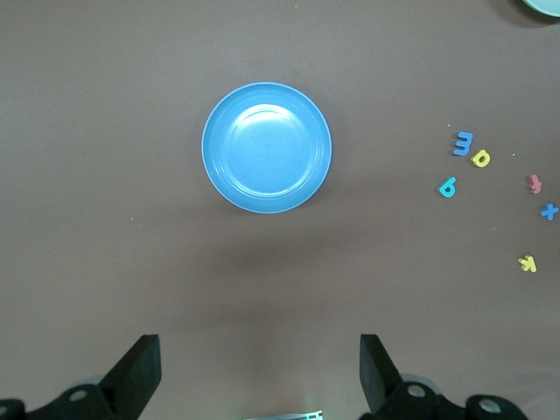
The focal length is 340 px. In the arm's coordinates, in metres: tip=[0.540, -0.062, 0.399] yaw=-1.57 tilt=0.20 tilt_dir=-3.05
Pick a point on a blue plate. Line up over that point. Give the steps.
Blue plate: at (267, 149)
Going straight down, the gripper lands at: (271, 183)
Error right in the image ≈ -0.006 m
Error up in the image ≈ 0.054 m
Image right, in the arm's axes = (cos(yaw), sin(yaw)) = (cos(-1.57), sin(-1.57)) = (0.001, -1.000)
Image up, in the arm's axes = (-sin(yaw), cos(yaw)) = (1.000, 0.001)
Move = error right * image right + error up * image up = -0.006 * (0.001, -1.000) + 0.054 * (1.000, 0.001) = (0.054, 0.006) m
Goal = tip + move = (0.540, -0.062) + (0.054, 0.006) = (0.594, -0.056) m
Length of the move = sqrt(0.054^2 + 0.006^2) = 0.054 m
Already lined up (within 0.02 m)? 0.054 >= 0.02, so no
